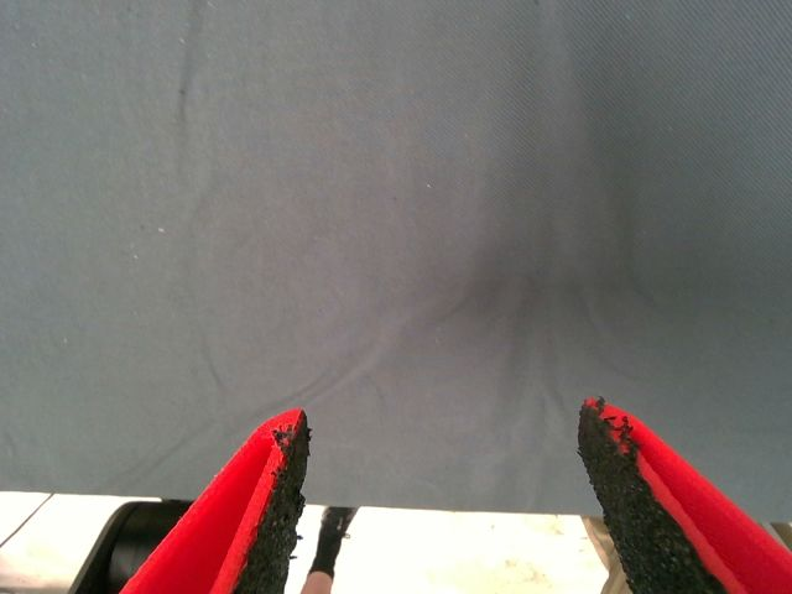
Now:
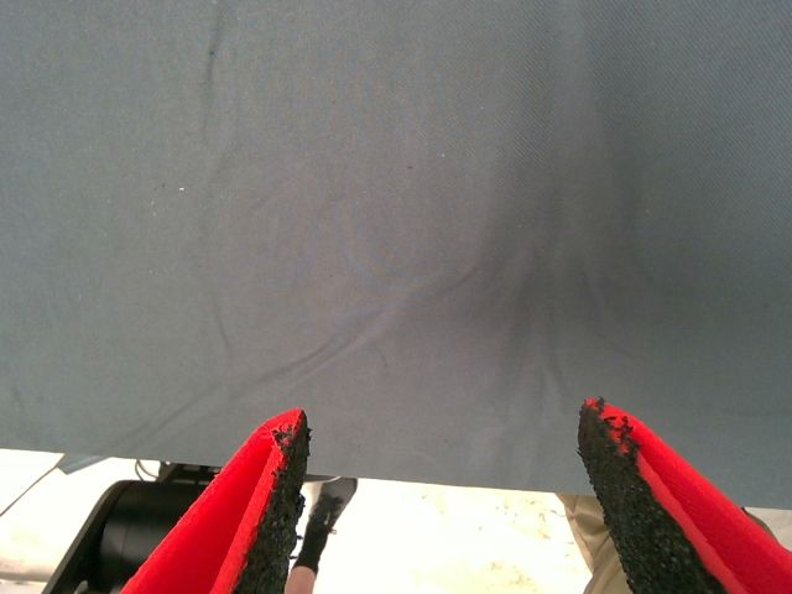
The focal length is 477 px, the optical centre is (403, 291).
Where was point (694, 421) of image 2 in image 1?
[702, 439]
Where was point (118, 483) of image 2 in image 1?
[126, 504]
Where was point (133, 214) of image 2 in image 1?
[113, 257]
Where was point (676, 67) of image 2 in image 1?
[668, 85]
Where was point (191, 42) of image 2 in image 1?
[161, 82]
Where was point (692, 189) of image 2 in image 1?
[690, 209]
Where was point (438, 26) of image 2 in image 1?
[416, 54]
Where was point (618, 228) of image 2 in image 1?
[614, 250]
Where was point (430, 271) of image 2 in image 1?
[421, 302]
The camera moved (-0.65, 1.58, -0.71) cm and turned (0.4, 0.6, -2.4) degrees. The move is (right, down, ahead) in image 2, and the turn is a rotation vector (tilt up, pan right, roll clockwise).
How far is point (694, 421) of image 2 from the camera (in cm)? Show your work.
Match in image 1: (702, 439)
Lens distortion: small
Without the rotation = (702, 439) rotated by (-0.4, -0.6, 2.4) degrees = (689, 454)
Shift in y = 454 - 421 = 33 px
Pixels from centre = 454 - 291 = 163 px
Depth = (focal length * move down - pixels from centre * move ahead) / shift = (477 * 1.58 - 163 * (-0.71)) / 33 = (753.66 - (-115.73)) / 33 = 869.39 / 33 = 26.3 cm
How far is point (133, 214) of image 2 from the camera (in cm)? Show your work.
Match in image 1: (113, 257)
Lens distortion: small
Without the rotation = (113, 257) rotated by (-0.4, -0.6, 2.4) degrees = (108, 248)
Shift in y = 248 - 214 = 34 px
Pixels from centre = 248 - 291 = -43 px
Depth = (focal length * move down - pixels from centre * move ahead) / shift = (477 * 1.58 - (-43) * (-0.71)) / 34 = (753.66 - 30.53) / 34 = 723.13 / 34 = 21.3 cm
